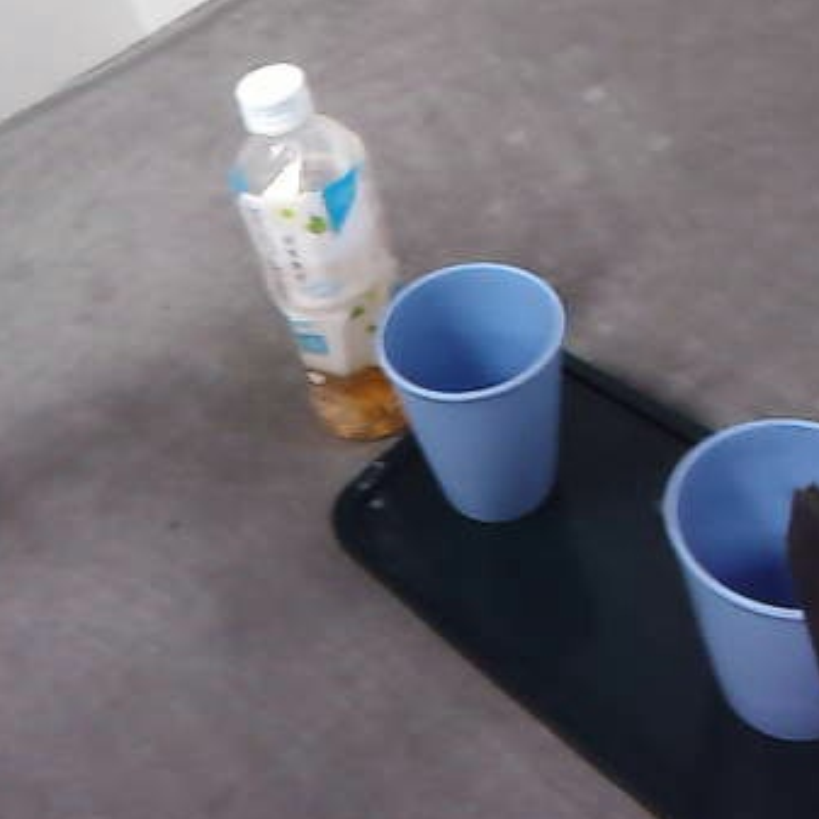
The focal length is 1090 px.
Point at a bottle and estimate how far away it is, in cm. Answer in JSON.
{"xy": [302, 183], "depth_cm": 47.8}
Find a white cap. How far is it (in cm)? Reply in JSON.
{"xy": [270, 95], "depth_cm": 46.4}
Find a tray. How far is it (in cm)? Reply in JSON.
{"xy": [562, 601], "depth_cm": 48.5}
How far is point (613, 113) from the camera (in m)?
0.750
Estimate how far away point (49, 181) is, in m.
0.843
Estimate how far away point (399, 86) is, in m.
0.832
